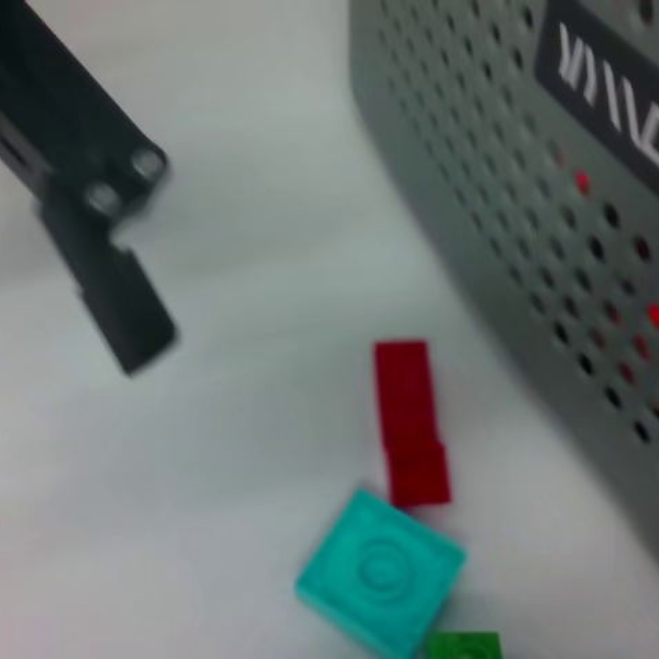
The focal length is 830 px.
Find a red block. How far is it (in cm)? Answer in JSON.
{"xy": [409, 419], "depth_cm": 23.2}
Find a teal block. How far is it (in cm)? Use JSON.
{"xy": [383, 571], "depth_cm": 20.8}
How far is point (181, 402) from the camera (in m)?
0.25
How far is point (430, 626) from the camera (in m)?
0.21
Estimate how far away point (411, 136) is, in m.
0.26
